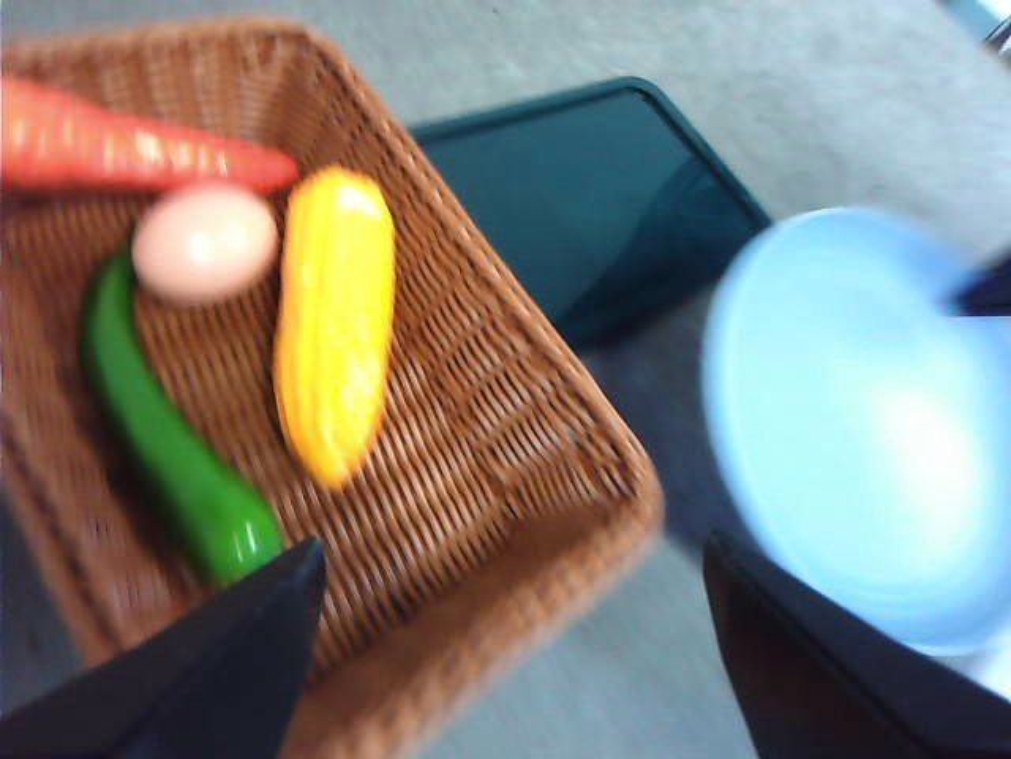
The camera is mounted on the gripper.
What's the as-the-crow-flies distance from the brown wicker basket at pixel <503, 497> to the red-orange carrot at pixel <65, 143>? 222 mm.
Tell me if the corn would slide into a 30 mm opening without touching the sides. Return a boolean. False
